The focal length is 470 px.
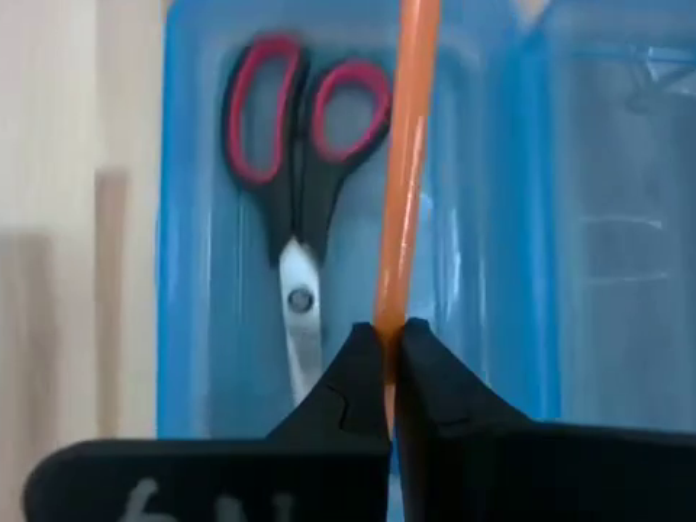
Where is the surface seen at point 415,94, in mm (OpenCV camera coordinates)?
(13, -33, 94)

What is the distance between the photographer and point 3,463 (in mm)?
187

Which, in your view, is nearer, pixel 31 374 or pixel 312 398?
pixel 312 398

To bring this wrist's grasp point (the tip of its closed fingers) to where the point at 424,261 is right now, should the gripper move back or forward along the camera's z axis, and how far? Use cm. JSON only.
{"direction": "forward", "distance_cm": 10.0}

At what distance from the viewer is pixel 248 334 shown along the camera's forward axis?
0.20m

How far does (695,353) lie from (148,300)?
9.43 inches

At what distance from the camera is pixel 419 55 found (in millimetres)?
94

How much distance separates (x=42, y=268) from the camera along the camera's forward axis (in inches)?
7.69

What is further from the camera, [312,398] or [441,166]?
[441,166]

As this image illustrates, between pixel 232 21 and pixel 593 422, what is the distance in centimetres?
23.3

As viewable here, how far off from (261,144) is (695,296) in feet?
0.67

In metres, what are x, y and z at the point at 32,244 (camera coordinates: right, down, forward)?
(-0.136, -0.007, 0.197)

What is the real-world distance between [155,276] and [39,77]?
0.352ft

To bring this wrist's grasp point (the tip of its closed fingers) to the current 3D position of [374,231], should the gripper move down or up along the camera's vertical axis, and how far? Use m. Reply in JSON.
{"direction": "up", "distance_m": 0.032}

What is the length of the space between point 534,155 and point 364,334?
0.495 ft

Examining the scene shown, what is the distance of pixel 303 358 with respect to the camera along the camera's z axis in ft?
0.63

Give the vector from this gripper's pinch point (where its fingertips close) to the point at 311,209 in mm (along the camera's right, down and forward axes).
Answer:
(-21, -40, 88)

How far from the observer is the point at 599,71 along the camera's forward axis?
0.718ft

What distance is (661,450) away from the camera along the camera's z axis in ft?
0.12

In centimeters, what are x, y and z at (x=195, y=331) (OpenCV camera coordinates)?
(-6.4, 2.9, 19.4)

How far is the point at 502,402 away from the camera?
69mm

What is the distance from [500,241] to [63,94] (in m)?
0.21

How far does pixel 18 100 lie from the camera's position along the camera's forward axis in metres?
0.20

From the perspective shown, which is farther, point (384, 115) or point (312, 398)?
point (384, 115)

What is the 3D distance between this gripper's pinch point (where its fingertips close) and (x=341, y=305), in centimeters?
9.4
